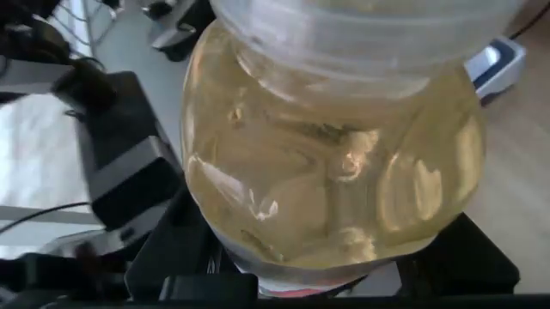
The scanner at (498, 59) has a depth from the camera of 321 millimetres.
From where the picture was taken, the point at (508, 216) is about 310 millimetres away.
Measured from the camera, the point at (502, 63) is 318 millimetres away.
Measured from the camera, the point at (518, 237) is 301 millimetres away.
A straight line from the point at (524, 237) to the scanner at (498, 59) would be 200 millimetres long.
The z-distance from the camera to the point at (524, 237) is 299 millimetres.
